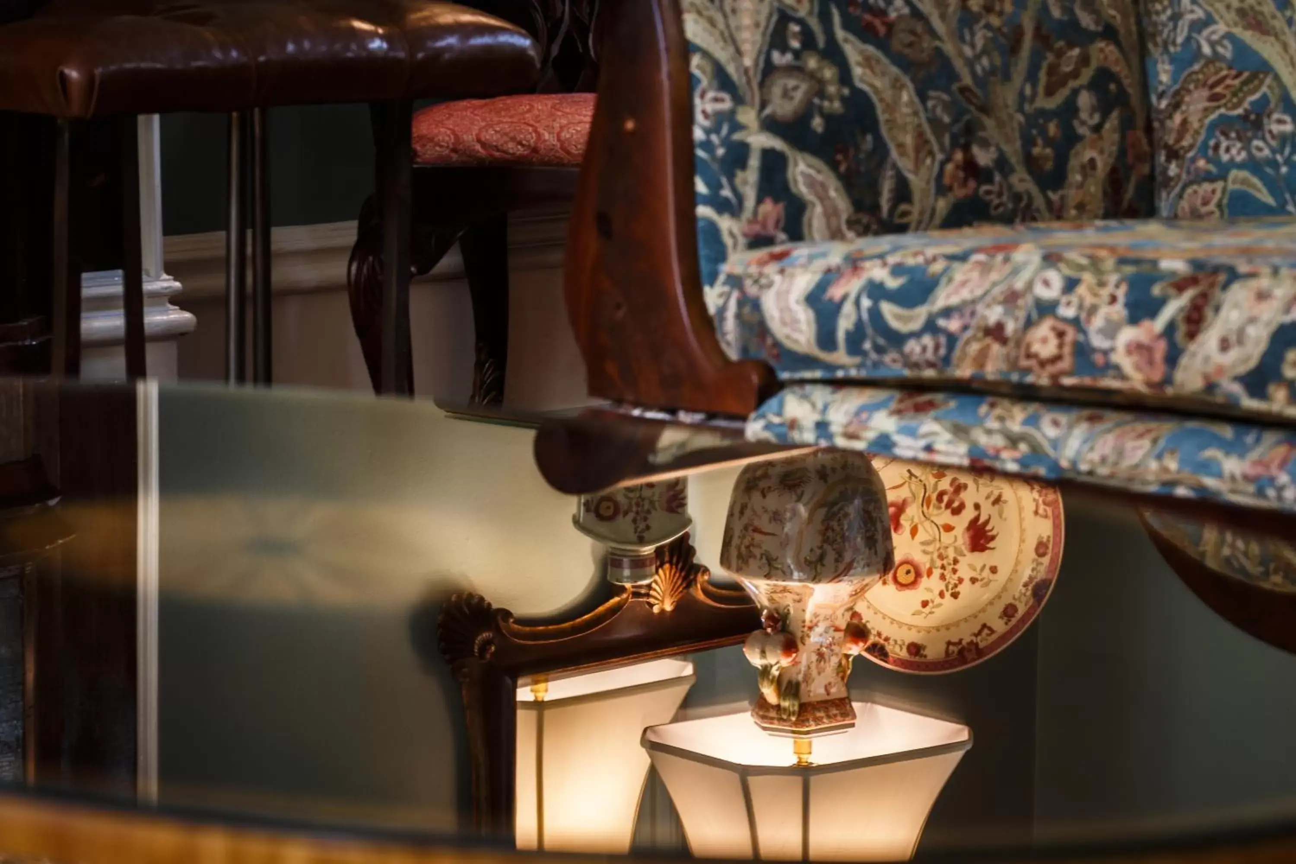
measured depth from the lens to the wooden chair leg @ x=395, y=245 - 383.4 cm
